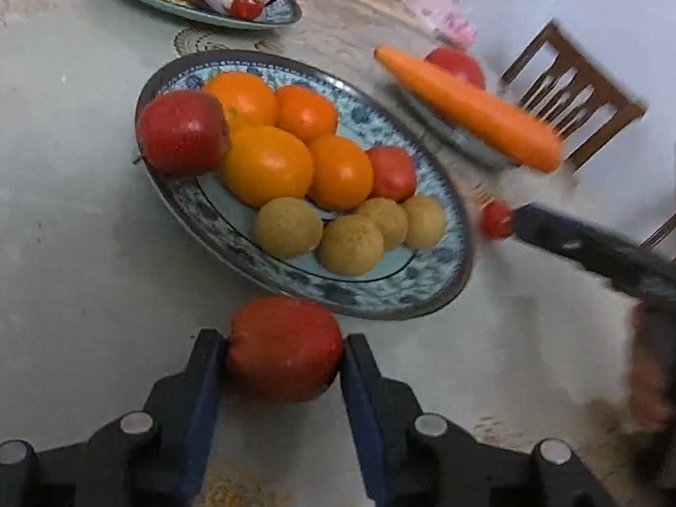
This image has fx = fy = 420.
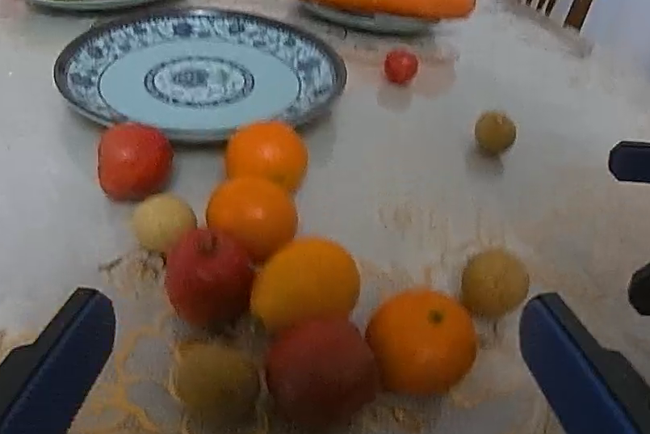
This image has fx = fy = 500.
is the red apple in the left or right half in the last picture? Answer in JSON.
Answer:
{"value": "left"}
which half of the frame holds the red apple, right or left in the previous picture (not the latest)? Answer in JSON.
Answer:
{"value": "right"}
